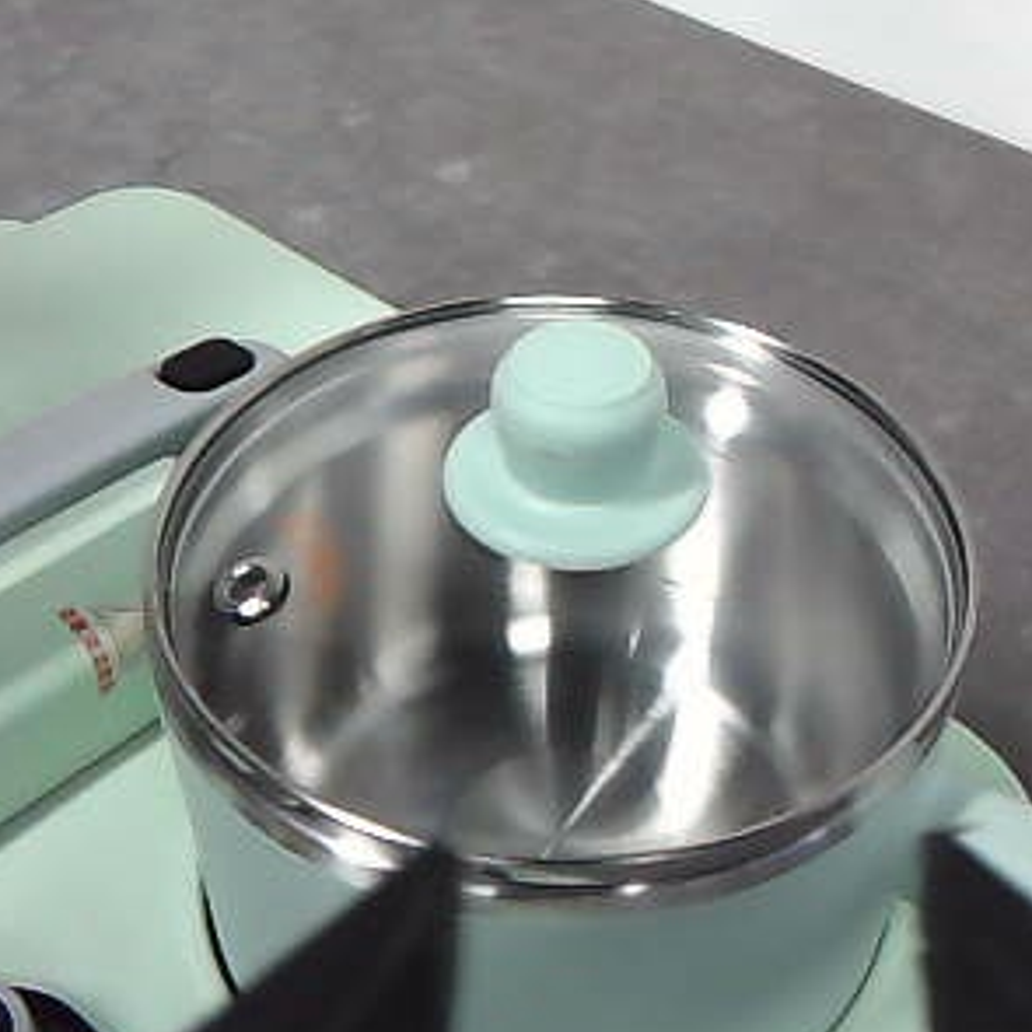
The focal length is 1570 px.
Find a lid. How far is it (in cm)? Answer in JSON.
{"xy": [428, 655], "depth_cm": 33.5}
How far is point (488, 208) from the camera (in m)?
0.679
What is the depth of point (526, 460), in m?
0.286
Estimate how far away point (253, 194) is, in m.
0.672
